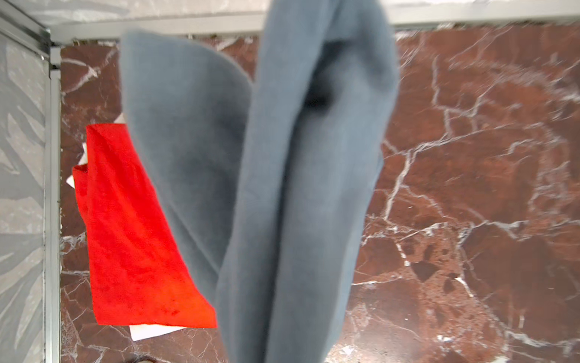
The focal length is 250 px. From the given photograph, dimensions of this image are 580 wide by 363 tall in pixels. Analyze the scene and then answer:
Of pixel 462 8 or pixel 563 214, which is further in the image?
pixel 462 8

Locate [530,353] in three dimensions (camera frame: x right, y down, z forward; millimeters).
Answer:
(278, 187, 306)

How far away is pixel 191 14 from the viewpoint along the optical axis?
335mm

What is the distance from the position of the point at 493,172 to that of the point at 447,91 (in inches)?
4.06

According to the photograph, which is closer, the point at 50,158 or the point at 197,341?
the point at 197,341

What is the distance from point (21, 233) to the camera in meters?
0.318

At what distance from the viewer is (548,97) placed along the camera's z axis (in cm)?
32.2

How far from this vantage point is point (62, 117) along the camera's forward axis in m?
0.309

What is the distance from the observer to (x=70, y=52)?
0.314 meters

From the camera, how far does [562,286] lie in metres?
0.311

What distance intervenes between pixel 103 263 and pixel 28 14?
12.84 inches

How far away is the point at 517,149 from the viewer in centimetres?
31.8

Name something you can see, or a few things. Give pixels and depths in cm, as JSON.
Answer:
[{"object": "bright red cloth t-shirt", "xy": [129, 225], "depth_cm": 25.5}]

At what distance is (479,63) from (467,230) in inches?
7.25

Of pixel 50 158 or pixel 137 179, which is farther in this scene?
pixel 50 158

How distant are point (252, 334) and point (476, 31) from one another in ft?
1.305

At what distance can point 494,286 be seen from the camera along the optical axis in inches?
12.18

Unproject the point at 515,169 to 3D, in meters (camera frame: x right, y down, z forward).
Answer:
(0.261, -0.011, 0.317)
